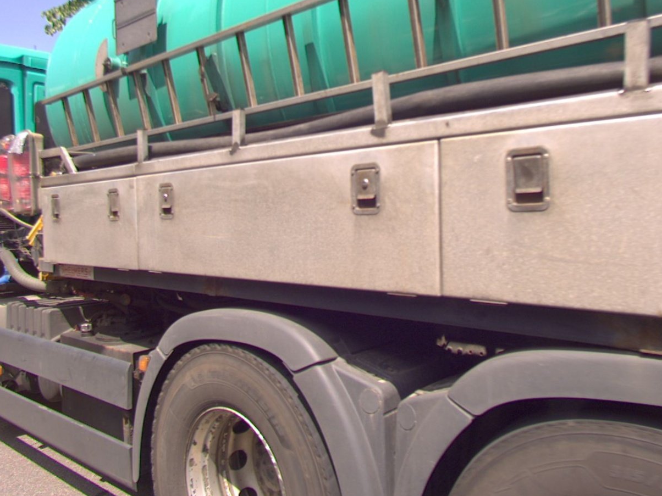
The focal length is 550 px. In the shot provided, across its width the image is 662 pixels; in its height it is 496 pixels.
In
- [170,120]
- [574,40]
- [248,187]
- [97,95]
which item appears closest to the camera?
[574,40]

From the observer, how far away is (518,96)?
115 cm

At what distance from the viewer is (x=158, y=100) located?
2864 mm

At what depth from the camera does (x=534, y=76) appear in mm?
1065

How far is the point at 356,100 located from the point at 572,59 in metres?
0.96

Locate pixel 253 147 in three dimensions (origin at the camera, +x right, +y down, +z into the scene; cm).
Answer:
(-24, -30, 168)

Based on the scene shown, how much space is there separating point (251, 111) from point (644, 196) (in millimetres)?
1755

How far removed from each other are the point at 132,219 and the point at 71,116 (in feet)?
7.44

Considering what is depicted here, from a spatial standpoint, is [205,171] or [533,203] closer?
[533,203]

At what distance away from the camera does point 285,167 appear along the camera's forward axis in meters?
1.58

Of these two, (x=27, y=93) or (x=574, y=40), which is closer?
(x=574, y=40)

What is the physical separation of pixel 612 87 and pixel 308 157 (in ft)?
2.58

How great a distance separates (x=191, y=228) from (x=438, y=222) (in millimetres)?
1046

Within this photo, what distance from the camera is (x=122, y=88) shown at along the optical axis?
3.03 metres

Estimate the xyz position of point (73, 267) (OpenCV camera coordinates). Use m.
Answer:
(-1.70, 0.12, 3.70)

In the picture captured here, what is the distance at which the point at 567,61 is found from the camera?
4.26 ft

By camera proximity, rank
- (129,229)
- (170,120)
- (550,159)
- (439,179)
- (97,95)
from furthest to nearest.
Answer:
(97,95) > (170,120) > (129,229) > (439,179) > (550,159)

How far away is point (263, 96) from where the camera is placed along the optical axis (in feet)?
6.73

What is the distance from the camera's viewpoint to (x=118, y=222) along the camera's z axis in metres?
2.38

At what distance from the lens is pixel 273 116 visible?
2.21 m

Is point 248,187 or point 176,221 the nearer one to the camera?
point 248,187

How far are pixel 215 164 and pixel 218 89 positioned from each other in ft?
2.55

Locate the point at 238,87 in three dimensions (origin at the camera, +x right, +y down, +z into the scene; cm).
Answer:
(-41, -71, 245)
